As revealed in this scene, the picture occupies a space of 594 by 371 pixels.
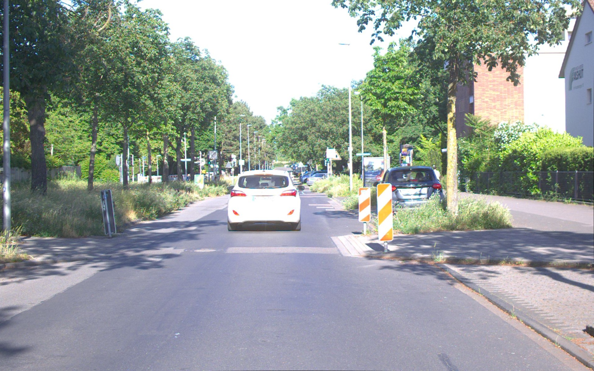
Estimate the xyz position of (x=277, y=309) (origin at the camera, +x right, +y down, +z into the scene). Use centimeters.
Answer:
(-18, 135, 1133)

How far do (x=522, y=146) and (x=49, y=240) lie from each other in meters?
26.1

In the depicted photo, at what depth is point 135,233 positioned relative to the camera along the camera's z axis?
83.5 ft

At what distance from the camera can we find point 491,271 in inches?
616

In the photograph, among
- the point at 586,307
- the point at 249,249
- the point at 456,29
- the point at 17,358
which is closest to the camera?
the point at 17,358

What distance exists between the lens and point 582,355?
29.2 feet

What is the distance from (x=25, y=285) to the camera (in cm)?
1434

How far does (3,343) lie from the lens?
370 inches

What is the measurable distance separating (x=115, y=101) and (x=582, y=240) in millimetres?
28041

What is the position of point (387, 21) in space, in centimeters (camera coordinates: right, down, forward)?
(230, -394, 2625)

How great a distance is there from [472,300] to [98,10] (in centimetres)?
2461

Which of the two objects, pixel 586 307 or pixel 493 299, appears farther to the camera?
pixel 493 299

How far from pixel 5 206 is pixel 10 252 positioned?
6.97 m

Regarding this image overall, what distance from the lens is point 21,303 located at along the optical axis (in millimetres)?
12324

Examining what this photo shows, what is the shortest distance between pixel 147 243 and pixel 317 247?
159 inches

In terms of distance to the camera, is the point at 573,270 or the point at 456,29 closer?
the point at 573,270

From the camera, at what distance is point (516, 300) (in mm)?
12477

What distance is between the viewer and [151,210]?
34324 mm

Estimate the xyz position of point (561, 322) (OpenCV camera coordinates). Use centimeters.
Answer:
(266, 140, 1062)

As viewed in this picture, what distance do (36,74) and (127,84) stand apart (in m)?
16.6

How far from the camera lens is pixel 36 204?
969 inches

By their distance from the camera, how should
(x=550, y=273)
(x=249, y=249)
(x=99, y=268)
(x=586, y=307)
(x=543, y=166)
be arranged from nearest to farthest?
(x=586, y=307) → (x=550, y=273) → (x=99, y=268) → (x=249, y=249) → (x=543, y=166)

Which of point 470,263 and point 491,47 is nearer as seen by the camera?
point 470,263
